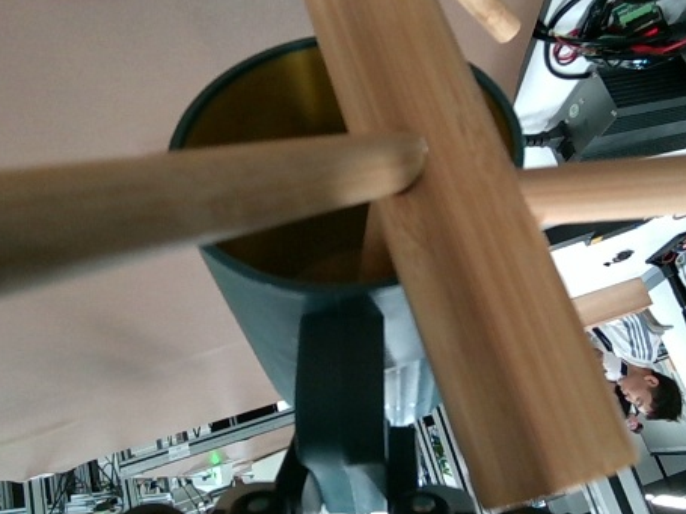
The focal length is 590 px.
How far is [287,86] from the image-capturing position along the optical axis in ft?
0.47

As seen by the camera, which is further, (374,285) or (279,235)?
(279,235)

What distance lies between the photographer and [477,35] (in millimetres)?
449

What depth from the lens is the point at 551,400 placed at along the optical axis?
77mm

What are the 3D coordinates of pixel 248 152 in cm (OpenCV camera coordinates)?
(-1.0, -1.2, 6.6)

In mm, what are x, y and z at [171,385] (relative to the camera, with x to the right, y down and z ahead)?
(-341, 256, 1194)

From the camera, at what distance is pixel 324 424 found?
3.91 inches

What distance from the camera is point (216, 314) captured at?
34.85 inches

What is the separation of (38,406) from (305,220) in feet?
3.48

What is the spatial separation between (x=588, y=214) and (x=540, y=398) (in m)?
0.03

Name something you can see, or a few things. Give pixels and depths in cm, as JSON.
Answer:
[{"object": "peg", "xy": [145, 214], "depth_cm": 5.6}, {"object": "handle", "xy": [339, 382], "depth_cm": 10.0}]

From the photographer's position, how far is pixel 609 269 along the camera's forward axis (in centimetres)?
150.2

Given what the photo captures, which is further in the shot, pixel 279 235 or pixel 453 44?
pixel 279 235

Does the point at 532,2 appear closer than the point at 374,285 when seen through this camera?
No

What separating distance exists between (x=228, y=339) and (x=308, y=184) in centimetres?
98.2

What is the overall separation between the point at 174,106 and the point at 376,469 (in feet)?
1.26

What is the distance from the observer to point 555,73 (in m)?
0.55

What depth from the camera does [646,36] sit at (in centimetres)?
48.0
